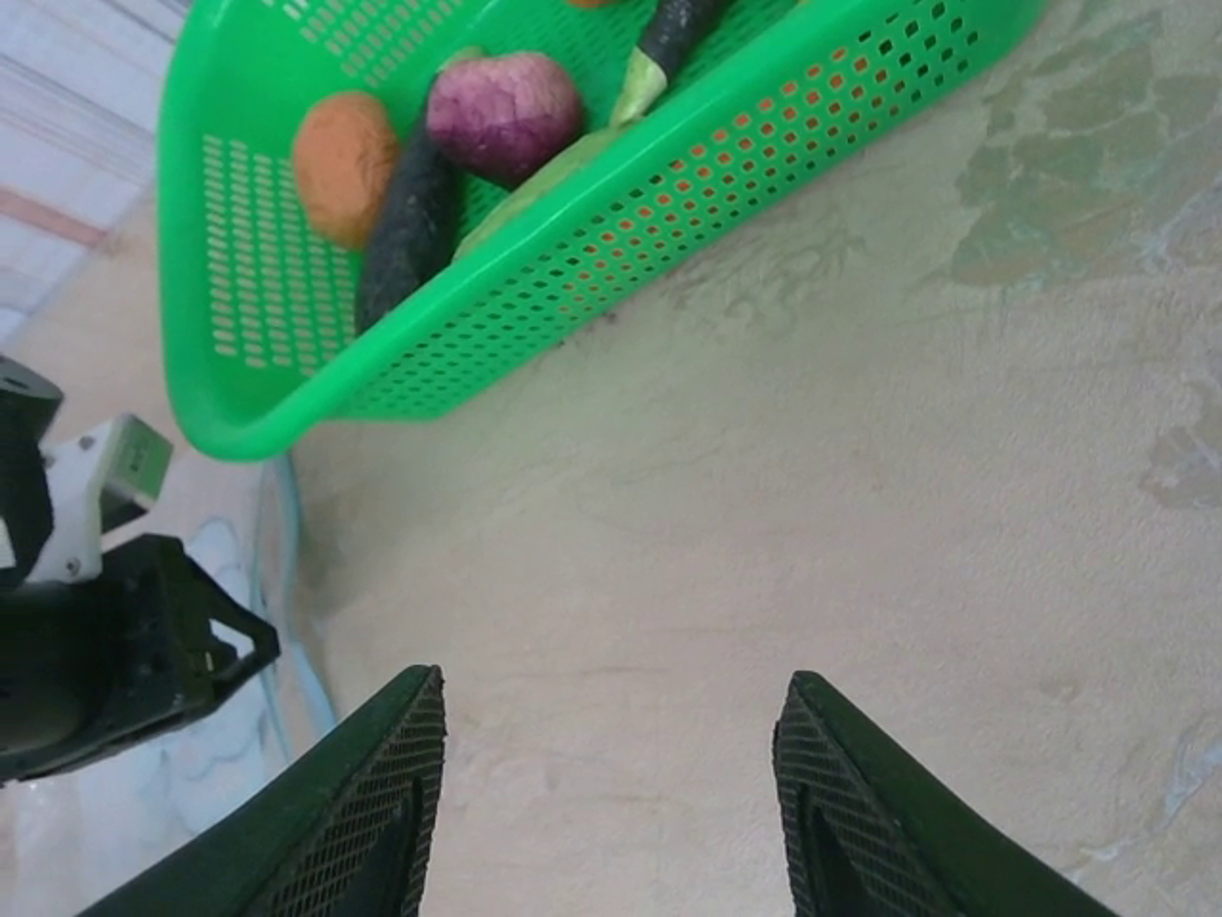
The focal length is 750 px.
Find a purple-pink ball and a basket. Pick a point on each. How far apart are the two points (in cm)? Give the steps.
Purple-pink ball: at (503, 115), depth ≈ 28.9 cm
Basket: at (631, 249), depth ≈ 25.7 cm
Difference across the image ≈ 7.7 cm
Depth difference = 28.9 - 25.7 = 3.2 cm
Straight-line distance = √(difference across the image² + depth difference²) = √(7.7² + 3.2²) = 8.3 cm
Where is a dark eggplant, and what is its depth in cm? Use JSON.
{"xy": [405, 230], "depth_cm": 33.5}
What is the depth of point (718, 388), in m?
0.28
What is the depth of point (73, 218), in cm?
65.7
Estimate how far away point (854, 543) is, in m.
0.24
